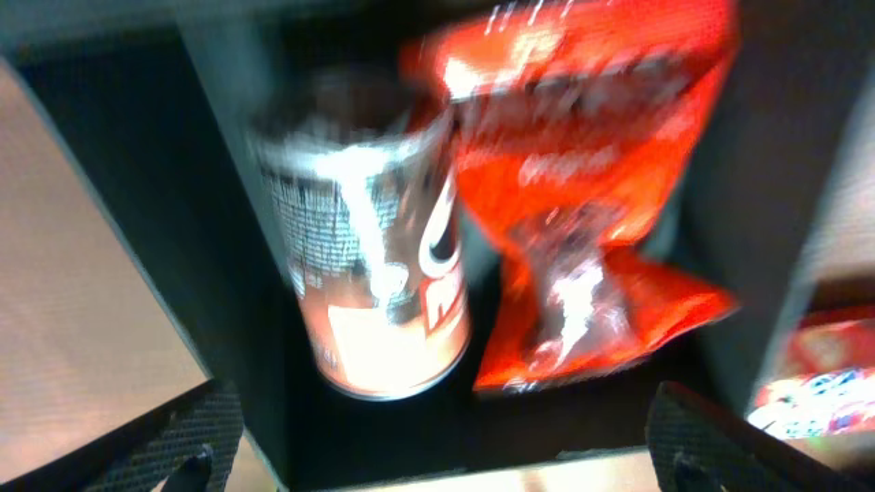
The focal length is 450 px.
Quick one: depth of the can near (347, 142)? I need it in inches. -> 4.4 inches
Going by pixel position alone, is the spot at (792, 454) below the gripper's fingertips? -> yes
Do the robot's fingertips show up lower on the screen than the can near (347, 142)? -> yes
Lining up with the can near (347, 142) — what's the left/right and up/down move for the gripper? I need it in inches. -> left 0.9 inches, up 1.8 inches
